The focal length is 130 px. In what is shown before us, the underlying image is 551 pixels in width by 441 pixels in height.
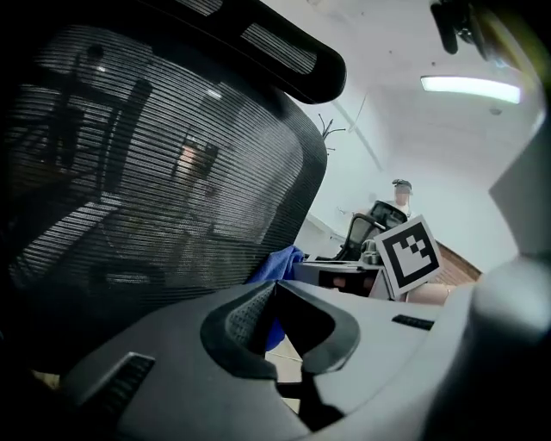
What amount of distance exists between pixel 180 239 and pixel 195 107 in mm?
144

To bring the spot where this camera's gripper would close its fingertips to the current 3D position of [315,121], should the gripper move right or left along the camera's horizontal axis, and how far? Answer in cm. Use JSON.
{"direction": "right", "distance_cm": 46.1}

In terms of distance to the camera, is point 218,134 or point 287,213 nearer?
point 218,134

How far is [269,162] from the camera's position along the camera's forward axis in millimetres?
175

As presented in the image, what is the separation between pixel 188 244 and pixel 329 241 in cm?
172.4

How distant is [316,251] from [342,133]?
160.2 centimetres

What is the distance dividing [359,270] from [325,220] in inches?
67.86

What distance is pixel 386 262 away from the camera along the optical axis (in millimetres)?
103

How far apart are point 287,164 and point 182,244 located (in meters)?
0.179

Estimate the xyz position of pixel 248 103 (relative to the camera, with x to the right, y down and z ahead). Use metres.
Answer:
(-0.033, -0.146, 0.133)

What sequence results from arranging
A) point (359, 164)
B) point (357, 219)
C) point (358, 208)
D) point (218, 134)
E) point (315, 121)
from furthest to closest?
point (358, 208), point (359, 164), point (315, 121), point (357, 219), point (218, 134)

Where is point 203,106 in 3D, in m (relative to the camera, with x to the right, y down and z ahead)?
(-0.076, -0.121, 0.105)

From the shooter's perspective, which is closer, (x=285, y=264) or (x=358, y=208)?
(x=285, y=264)

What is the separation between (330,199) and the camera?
5.767 ft

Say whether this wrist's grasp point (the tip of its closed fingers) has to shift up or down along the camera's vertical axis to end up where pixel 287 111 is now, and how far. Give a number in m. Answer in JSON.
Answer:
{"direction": "up", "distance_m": 0.217}

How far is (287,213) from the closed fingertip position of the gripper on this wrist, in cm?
12.1

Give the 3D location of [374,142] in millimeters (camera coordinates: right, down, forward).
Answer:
(1656, -1249, 1649)

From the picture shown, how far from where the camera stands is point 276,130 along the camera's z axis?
0.168 m

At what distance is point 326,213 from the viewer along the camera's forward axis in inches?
67.09

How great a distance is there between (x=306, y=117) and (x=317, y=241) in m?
1.586

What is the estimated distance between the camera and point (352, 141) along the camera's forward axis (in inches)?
59.23

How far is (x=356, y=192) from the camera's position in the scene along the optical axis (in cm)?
194.3

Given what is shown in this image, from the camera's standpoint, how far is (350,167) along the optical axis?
1673mm

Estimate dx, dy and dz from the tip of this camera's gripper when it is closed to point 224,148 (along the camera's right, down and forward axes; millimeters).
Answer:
(-65, -133, 24)

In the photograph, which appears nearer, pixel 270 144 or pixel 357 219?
pixel 270 144

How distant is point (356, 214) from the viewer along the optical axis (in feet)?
3.455

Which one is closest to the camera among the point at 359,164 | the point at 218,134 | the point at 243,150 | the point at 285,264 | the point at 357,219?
the point at 218,134
